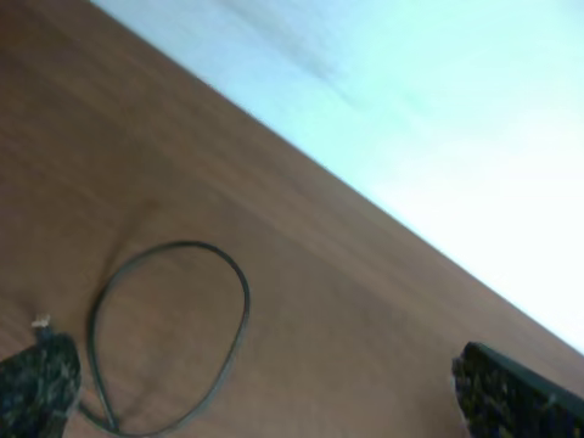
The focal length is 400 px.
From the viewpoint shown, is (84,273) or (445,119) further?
(445,119)

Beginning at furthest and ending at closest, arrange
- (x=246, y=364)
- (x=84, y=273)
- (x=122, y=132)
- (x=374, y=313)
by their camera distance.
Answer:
(x=374, y=313)
(x=122, y=132)
(x=246, y=364)
(x=84, y=273)

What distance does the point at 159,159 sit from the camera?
0.483m

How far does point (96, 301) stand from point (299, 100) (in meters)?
0.364

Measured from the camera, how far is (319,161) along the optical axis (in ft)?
2.048

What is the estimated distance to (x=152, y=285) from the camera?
41.3 centimetres

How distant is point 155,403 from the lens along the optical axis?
0.367 meters

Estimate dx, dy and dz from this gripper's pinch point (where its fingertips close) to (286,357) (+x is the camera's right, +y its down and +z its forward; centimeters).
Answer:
(-0.2, 12.6, 36.1)

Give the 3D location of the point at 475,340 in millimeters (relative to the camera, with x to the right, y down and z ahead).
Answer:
(288, 191, 632)

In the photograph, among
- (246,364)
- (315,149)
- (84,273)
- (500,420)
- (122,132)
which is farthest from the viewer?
(315,149)

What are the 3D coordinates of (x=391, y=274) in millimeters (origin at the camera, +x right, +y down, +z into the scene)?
(148, 83, 600)

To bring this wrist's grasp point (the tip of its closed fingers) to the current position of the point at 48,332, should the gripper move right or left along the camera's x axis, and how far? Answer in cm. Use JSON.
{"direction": "left", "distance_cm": 21.6}

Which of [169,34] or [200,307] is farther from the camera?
[169,34]

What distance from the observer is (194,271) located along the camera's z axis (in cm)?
44.4

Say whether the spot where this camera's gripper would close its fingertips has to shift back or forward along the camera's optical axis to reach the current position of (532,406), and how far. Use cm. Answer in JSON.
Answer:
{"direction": "back", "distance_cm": 2.2}

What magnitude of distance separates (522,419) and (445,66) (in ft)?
1.514

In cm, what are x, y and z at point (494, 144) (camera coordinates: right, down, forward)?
(25.9, -9.6, 51.4)

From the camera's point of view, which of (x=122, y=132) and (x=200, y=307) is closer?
(x=200, y=307)

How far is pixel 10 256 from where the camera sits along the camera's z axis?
1.172 feet

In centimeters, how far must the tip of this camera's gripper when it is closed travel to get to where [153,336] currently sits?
33.7

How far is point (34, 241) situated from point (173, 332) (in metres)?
0.163

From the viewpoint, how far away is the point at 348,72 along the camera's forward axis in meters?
0.504

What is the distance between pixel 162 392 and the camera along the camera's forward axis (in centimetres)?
37.5

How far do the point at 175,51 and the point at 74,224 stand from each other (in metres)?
0.297

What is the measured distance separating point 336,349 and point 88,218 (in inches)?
12.92

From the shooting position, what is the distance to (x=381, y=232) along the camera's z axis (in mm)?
628

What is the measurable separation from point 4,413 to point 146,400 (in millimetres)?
339
